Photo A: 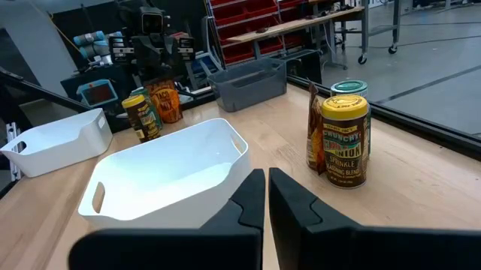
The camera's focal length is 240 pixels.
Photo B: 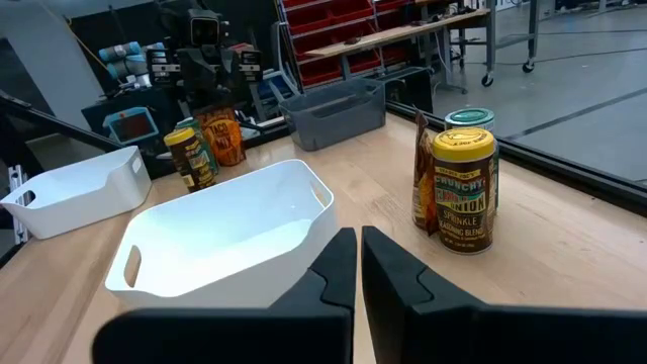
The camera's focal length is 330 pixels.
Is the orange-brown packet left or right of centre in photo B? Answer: right
